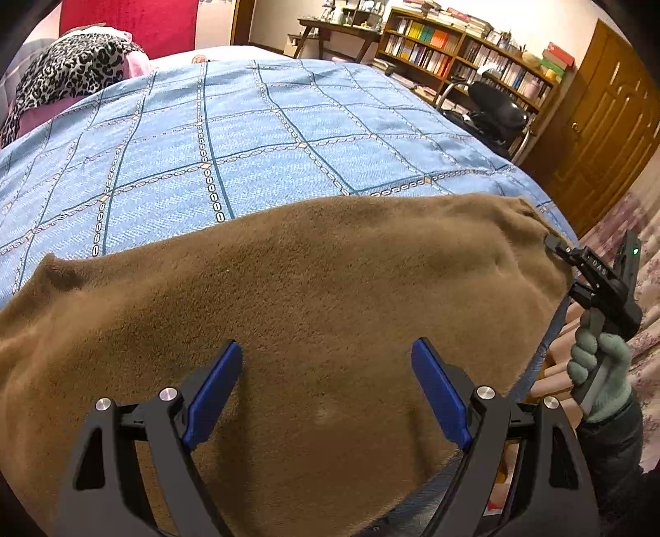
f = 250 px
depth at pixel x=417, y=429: 12.3 cm.
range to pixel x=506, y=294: 18.9 cm.
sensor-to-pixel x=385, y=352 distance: 14.3 cm.
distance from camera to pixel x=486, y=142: 105.2 cm.
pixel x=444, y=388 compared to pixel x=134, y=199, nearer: Pixel x=444, y=388.
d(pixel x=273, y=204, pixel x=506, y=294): 23.6 cm.
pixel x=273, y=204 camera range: 23.5 cm.
